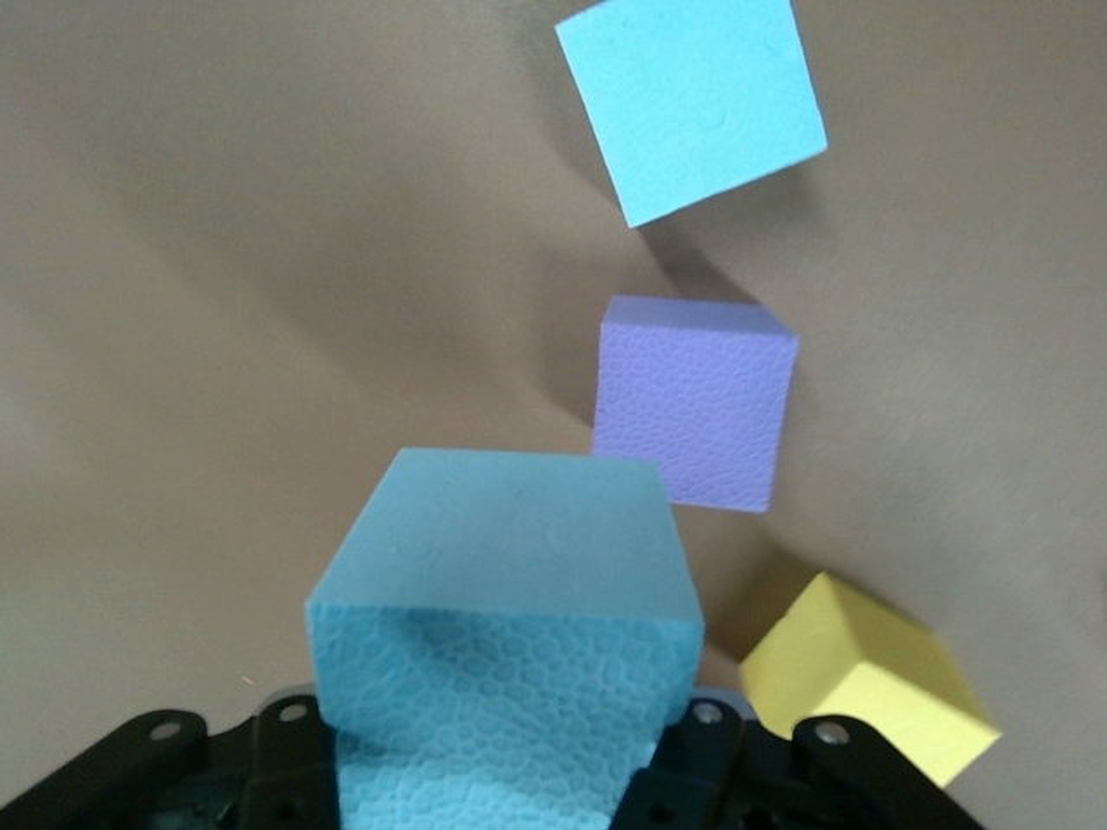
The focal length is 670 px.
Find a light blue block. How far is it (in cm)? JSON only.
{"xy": [697, 94], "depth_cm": 18.5}
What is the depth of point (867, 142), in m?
0.239
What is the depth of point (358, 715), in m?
0.105
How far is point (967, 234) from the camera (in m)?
0.245
